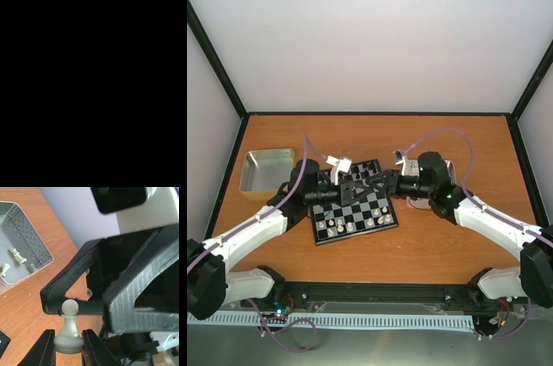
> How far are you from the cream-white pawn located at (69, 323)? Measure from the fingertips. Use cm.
2.1 cm.
